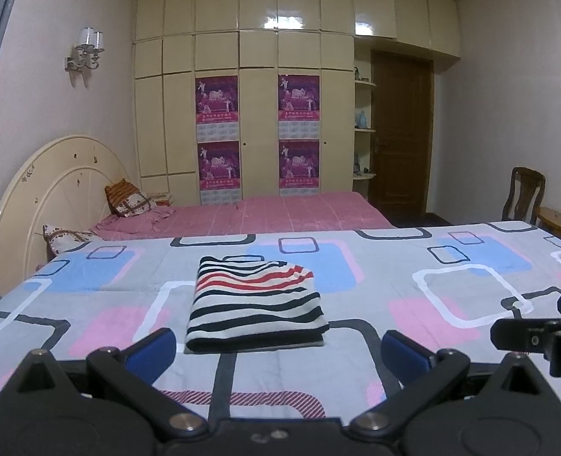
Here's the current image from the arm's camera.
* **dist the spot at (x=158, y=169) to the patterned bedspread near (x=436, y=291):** 2.74 m
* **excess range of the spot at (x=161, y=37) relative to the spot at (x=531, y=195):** 0.39 m
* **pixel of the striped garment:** (x=256, y=304)
